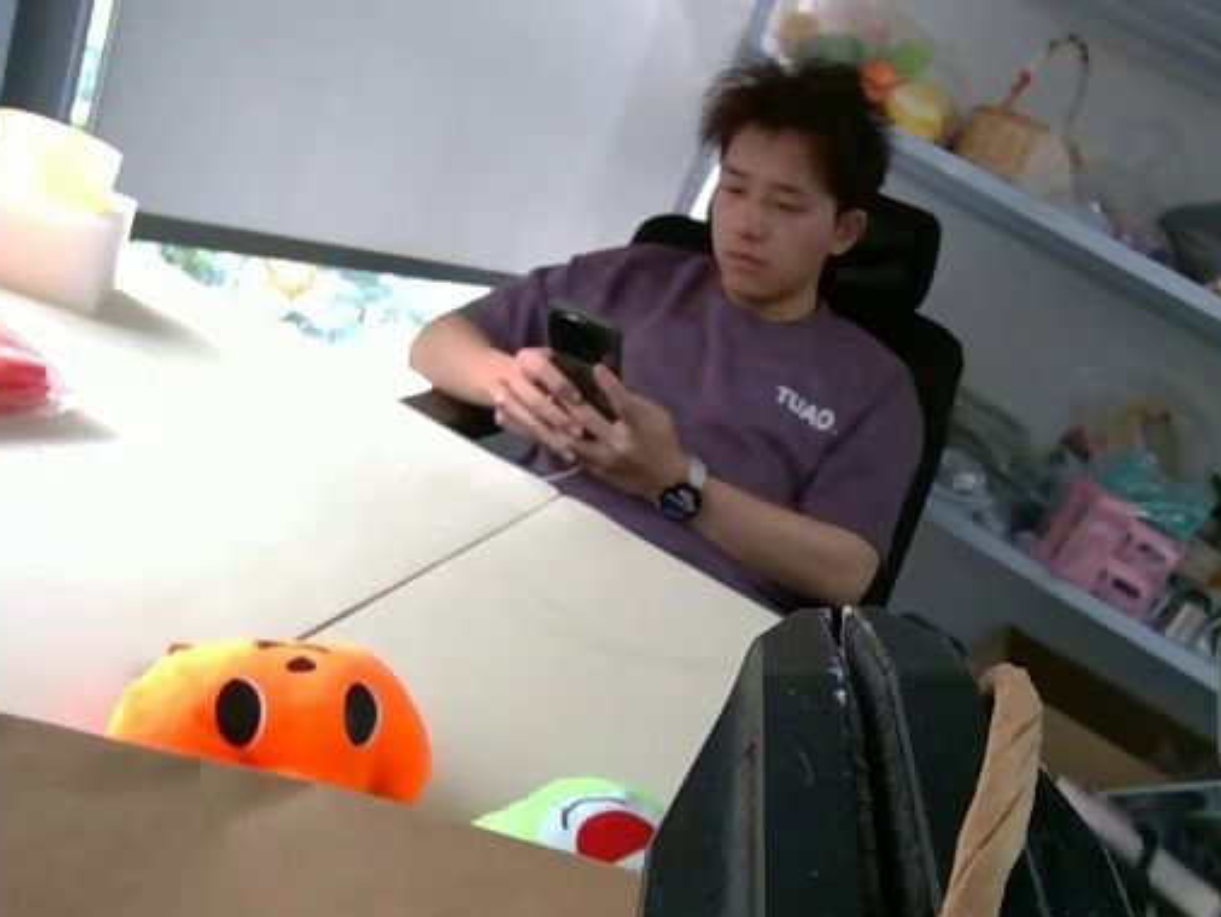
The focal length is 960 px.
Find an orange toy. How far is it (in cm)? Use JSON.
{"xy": [319, 710], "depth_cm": 29.7}
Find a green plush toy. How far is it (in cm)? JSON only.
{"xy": [592, 819], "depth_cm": 30.0}
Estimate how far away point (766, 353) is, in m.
1.112
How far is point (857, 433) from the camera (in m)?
1.101
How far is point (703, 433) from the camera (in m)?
1.084
